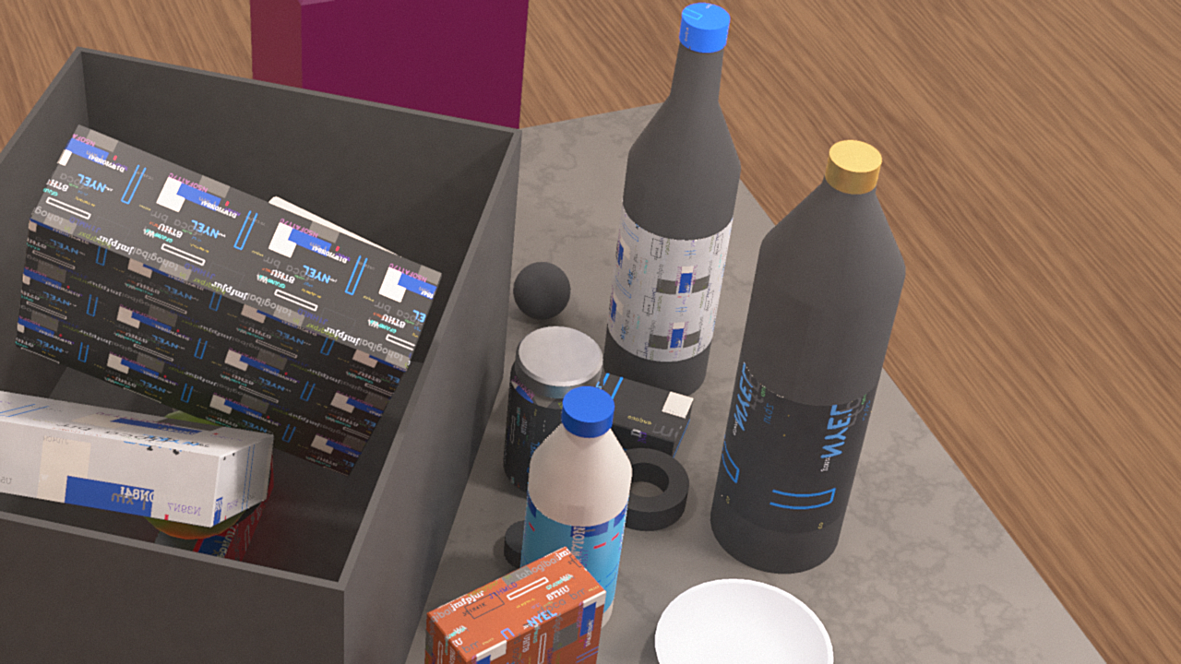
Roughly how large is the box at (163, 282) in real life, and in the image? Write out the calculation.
Actual size ≈ 20.7 cm
Edges: (28, 227), (400, 380)
Size in the image = √((400 − 28)² + (380 − 227)²) = 402 px
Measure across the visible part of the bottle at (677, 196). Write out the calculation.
Actual size ≈ 7.4 cm
Edges: (624, 187), (733, 206)
Size in the image = √((733 − 624)² + (206 − 187)²) = 111 px
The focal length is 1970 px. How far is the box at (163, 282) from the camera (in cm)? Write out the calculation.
Distance from the camera = focal length × actual size ÷ size in the image = 1970 × 20.7 ÷ 402 = 101.4 cm
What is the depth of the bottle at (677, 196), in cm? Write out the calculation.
Distance from the camera = focal length × actual size ÷ size in the image = 1970 × 7.4 ÷ 111 = 131.3 cm
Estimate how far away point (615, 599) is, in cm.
126.9
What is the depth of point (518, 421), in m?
1.290
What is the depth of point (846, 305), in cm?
114.3
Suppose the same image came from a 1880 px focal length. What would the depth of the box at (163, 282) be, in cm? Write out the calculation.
Distance from the camera = focal length × actual size ÷ size in the image = 1880 × 20.7 ÷ 402 = 96.8 cm
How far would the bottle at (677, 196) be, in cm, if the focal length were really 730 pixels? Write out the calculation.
Distance from the camera = focal length × actual size ÷ size in the image = 730 × 7.4 ÷ 111 = 48.7 cm
